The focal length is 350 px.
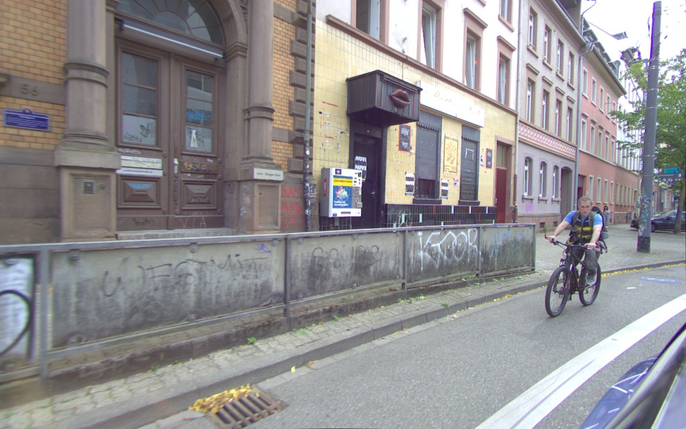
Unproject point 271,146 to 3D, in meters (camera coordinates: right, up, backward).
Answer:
(-1.23, 1.13, -6.47)

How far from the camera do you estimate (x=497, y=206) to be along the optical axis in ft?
45.7

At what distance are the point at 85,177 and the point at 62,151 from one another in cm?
38

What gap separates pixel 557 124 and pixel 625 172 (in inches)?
807

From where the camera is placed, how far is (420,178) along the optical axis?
10875 millimetres

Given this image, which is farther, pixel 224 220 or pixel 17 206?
pixel 224 220

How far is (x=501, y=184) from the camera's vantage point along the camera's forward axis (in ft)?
49.0

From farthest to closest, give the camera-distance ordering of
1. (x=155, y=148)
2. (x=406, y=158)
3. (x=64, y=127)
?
1. (x=406, y=158)
2. (x=155, y=148)
3. (x=64, y=127)

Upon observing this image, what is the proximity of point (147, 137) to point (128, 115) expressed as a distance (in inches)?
16.6

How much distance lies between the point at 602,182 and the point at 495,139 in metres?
19.5

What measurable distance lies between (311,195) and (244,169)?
5.30ft

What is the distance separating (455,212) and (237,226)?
25.6 feet

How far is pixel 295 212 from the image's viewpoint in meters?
7.15

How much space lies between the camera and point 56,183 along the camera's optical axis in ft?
15.0

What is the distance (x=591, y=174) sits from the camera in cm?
2436

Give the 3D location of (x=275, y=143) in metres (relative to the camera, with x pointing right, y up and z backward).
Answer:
(-1.25, 1.28, -7.06)

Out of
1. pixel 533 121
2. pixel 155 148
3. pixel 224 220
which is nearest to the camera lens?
pixel 155 148

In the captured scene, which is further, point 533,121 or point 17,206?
point 533,121

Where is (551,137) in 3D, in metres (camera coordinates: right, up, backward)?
(11.18, 3.70, -18.59)

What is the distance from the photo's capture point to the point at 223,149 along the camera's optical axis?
6848 millimetres

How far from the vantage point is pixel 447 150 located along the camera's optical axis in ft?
38.1

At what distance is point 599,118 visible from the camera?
2512cm

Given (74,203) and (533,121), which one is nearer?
(74,203)
